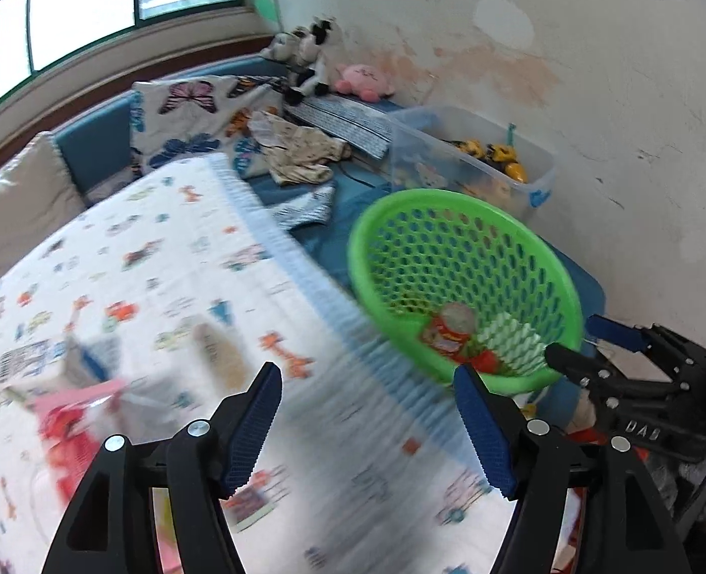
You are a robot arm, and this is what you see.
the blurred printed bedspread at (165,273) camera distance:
284 millimetres
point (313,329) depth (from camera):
253 millimetres
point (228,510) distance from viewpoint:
156 millimetres
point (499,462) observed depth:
67 millimetres
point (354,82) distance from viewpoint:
937 millimetres
